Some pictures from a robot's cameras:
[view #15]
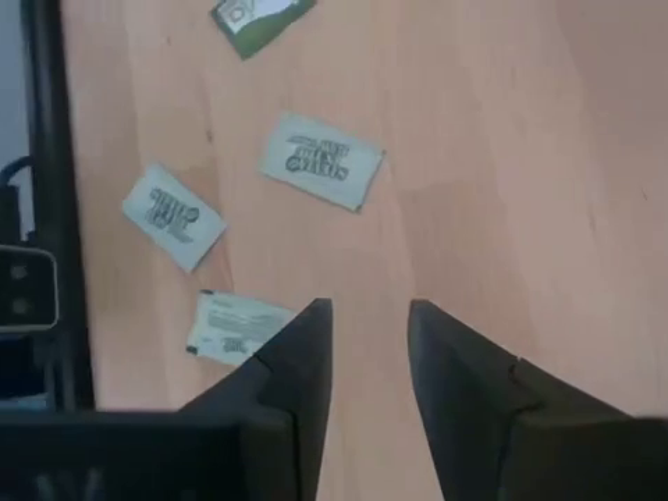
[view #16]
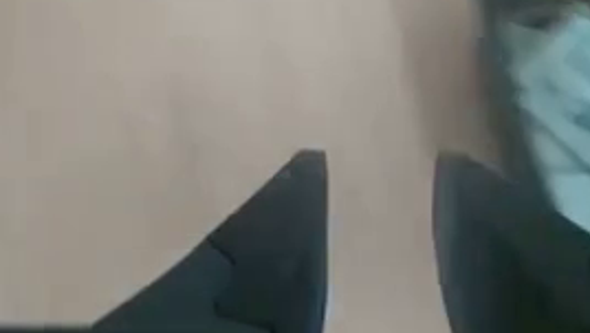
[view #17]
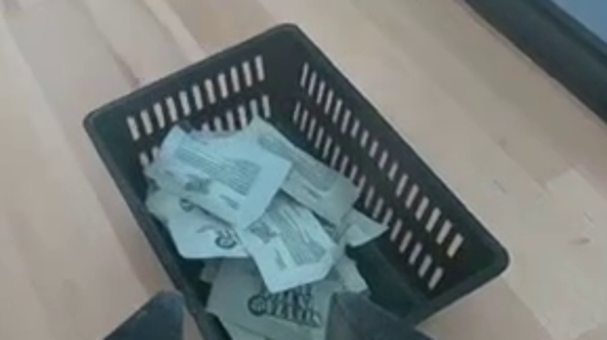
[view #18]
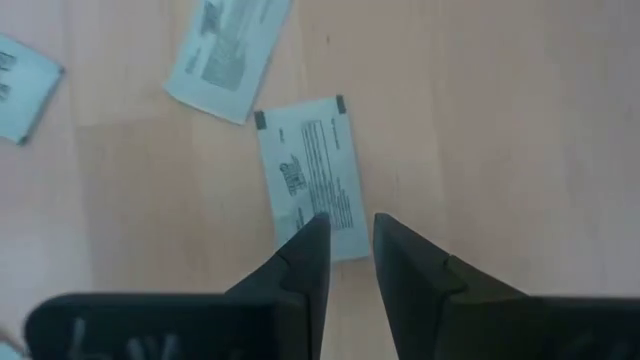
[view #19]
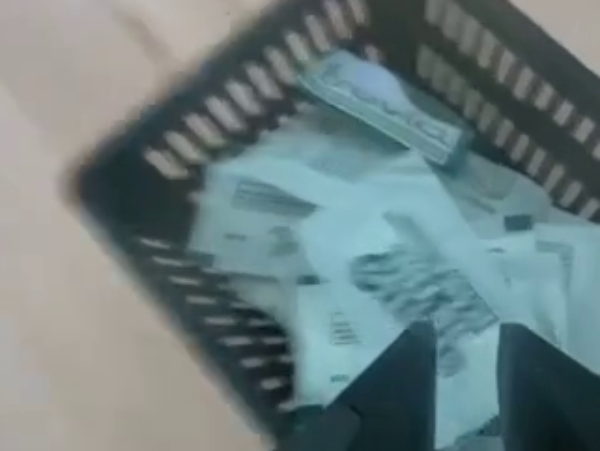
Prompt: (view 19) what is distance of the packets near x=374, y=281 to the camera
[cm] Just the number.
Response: 14.3

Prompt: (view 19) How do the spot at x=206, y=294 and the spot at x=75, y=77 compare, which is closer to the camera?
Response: spot at x=206, y=294

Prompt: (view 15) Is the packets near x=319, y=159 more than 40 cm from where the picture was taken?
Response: no

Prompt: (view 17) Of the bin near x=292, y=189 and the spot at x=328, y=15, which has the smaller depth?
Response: bin near x=292, y=189

